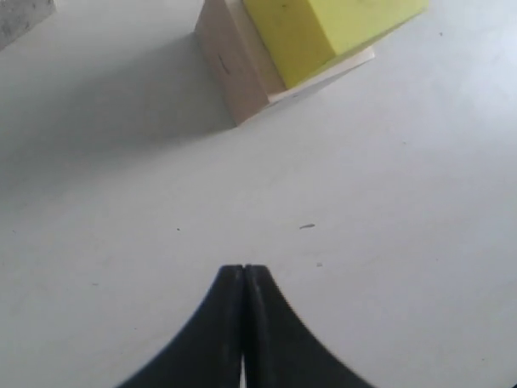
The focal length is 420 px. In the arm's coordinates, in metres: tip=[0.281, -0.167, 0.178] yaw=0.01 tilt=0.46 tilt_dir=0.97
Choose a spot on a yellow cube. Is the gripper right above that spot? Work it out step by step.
Yellow cube: at (308, 36)
Going straight down, the gripper lands at: (172, 232)
Offset right in the image ≈ 0.051 m
Offset up in the image ≈ 0.104 m
Image right, in the arm's axes = (cos(yaw), sin(yaw)) = (cos(0.01), sin(0.01)) = (1.000, 0.010)
Image up, in the arm's axes = (-sin(yaw), cos(yaw)) = (-0.010, 1.000)
Move = offset right × image right + offset up × image up = 0.051 × (1.000, 0.010) + 0.104 × (-0.010, 1.000) = (0.050, 0.105) m
New position = tip + move = (0.281, -0.167) + (0.050, 0.105) = (0.331, -0.062) m
Length of the move = √(0.050² + 0.105²) = 0.116 m
Lined up (within 0.02 m)? 0.116 ≥ 0.02, so no
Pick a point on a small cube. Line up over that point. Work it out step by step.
Small cube: at (3, 20)
Going straight down, the gripper lands at: (172, 232)
Offset right in the image ≈ -0.106 m
Offset up in the image ≈ 0.135 m
Image right, in the arm's axes = (cos(yaw), sin(yaw)) = (cos(0.01), sin(0.01)) = (1.000, 0.010)
Image up, in the arm's axes = (-sin(yaw), cos(yaw)) = (-0.010, 1.000)
Move = offset right × image right + offset up × image up = -0.106 × (1.000, 0.010) + 0.135 × (-0.010, 1.000) = (-0.107, 0.134) m
New position = tip + move = (0.281, -0.167) + (-0.107, 0.134) = (0.174, -0.033) m
Length of the move = √((-0.107)² + 0.134²) = 0.171 m
Lined up before moving (within 0.02 m)? 0.171 ≥ 0.02, so no
